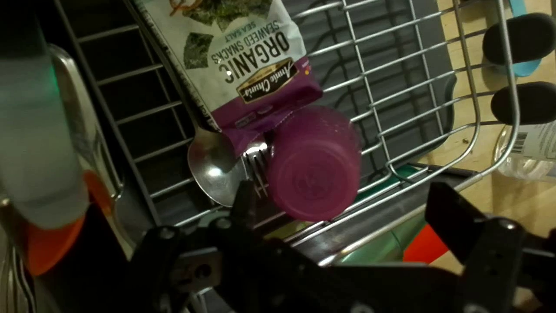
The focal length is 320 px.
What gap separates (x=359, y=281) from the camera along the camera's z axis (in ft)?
0.290

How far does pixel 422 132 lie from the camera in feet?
1.190

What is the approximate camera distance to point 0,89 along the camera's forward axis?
10.0 cm

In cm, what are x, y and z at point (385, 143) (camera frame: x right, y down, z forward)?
(10.9, -1.4, 32.8)

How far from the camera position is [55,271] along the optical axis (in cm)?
12.4

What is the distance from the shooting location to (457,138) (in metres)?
0.420

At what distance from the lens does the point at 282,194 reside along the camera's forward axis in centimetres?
20.0

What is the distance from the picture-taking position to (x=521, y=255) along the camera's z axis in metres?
0.091

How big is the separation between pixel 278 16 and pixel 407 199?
0.187m

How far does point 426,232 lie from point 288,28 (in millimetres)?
317

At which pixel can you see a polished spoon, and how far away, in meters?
(216, 171), 0.251 meters

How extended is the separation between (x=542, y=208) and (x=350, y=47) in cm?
41.4

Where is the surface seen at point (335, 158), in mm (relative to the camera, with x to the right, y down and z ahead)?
(34, 1, 191)

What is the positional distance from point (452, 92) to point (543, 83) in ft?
0.327

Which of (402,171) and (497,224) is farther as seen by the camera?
(402,171)

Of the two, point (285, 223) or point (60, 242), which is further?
point (285, 223)

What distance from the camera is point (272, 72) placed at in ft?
0.736

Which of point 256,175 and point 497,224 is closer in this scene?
point 497,224
